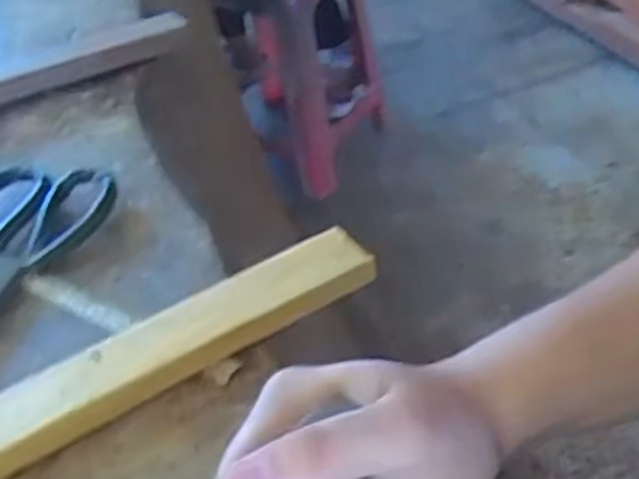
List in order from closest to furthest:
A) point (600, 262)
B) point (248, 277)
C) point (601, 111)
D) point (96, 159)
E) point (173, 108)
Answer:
point (248, 277)
point (96, 159)
point (173, 108)
point (600, 262)
point (601, 111)

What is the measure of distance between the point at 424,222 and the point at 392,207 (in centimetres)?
7.7

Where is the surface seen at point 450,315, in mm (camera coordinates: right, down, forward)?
(237, 137, 1509)

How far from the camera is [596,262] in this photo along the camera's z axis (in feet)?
5.056

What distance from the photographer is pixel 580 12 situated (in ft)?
7.132

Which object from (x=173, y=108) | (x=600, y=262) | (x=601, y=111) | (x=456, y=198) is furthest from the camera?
(x=601, y=111)

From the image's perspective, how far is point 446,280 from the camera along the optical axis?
61.85 inches

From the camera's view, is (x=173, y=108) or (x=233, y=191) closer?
(x=233, y=191)

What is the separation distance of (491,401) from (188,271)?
10.95 inches

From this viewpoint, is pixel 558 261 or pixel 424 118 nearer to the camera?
pixel 558 261

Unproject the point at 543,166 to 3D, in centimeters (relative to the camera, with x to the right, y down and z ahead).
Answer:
(49.0, -15.9, 181.5)

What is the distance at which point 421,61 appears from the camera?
88.09 inches

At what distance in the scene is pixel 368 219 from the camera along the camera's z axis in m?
1.701

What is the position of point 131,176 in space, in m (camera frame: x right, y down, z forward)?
(-0.144, -0.048, 0.653)

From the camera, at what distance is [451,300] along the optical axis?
1.535m

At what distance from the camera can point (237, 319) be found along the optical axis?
49.1 cm

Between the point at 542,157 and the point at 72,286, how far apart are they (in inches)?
57.56

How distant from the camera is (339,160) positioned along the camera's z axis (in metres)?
1.868

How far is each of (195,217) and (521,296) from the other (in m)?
1.059

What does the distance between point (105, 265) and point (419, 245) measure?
1.127 meters

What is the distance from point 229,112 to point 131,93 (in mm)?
129

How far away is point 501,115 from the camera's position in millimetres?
2012

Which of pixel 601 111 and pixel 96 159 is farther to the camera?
pixel 601 111
